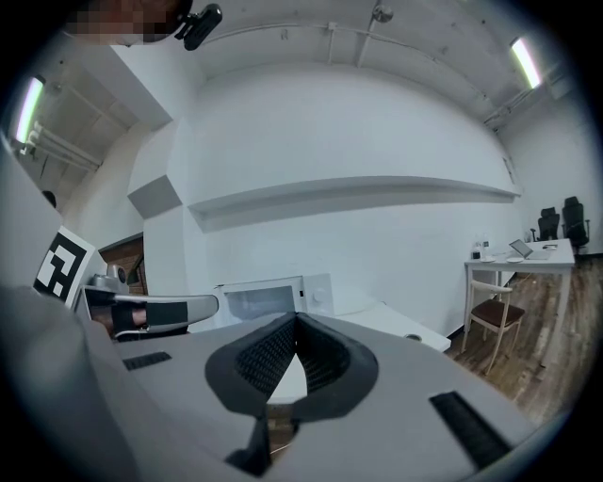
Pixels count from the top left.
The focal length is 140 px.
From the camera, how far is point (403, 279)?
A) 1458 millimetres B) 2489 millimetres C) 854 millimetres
C

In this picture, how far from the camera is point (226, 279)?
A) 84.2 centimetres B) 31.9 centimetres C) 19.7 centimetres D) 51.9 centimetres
A

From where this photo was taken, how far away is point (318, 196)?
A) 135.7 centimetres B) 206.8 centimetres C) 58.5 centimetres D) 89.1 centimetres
D

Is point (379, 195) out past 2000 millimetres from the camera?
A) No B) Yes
A

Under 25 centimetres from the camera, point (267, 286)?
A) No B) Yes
A

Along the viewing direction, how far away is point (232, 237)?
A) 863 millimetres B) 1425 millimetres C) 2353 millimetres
A

